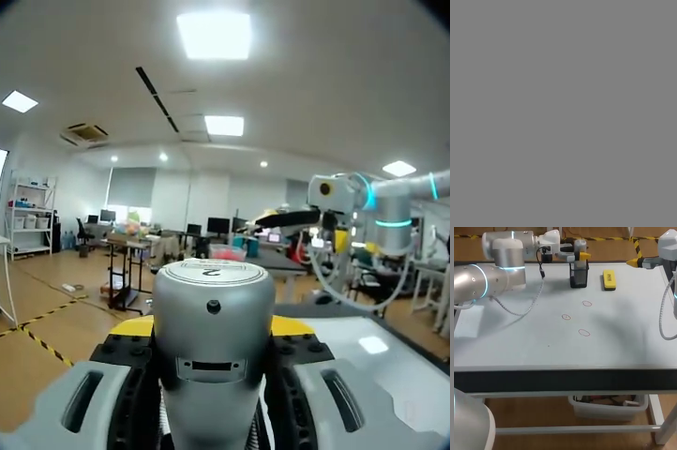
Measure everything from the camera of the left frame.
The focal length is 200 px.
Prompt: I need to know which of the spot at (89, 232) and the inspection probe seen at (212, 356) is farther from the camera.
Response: the spot at (89, 232)

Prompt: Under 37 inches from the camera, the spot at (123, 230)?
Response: no

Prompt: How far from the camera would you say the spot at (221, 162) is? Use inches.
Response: 180.0 inches

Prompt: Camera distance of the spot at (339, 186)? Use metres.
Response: 0.324 metres

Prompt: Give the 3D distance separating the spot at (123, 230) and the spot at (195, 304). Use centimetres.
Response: 208.1 centimetres

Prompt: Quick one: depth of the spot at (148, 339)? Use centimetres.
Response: 7.3 centimetres

